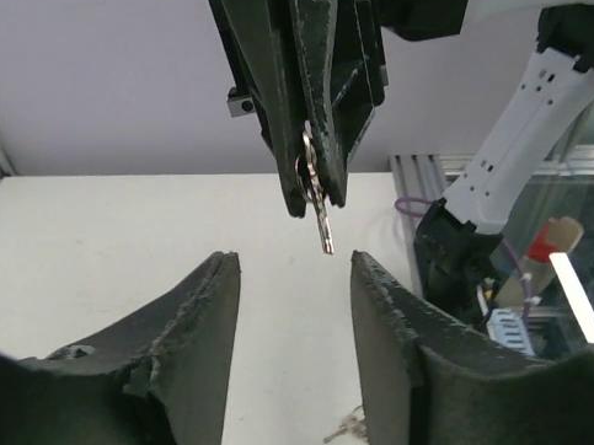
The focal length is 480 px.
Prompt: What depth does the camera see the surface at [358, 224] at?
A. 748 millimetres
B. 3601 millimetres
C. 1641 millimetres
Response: A.

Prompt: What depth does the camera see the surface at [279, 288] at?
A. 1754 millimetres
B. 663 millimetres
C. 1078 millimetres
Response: B.

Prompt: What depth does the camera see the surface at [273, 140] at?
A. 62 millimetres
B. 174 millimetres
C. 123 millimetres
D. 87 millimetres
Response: B.

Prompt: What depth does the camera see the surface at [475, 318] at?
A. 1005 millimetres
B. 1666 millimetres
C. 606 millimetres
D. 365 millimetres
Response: C.

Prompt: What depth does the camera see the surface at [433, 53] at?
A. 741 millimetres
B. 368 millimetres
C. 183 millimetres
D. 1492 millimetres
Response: A.

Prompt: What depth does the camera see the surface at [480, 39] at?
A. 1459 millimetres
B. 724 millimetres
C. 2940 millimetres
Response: B.

